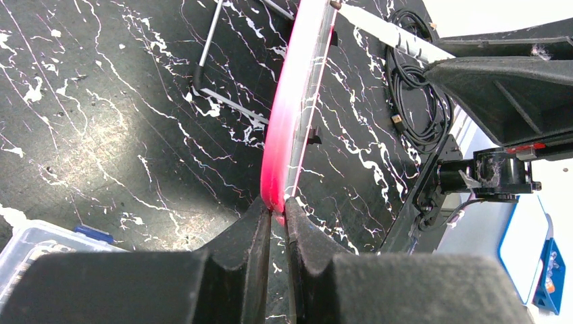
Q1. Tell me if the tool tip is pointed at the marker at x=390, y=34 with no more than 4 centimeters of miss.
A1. Nope.

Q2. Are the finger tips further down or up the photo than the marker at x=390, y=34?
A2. In the photo, the finger tips appear further down.

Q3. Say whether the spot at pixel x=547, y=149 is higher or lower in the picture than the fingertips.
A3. The spot at pixel x=547, y=149 is higher in the picture.

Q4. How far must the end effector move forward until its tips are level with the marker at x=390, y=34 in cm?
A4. Along the gripper's pointing direction, the marker at x=390, y=34 lies ahead of the fingertips by 7.1 centimeters.

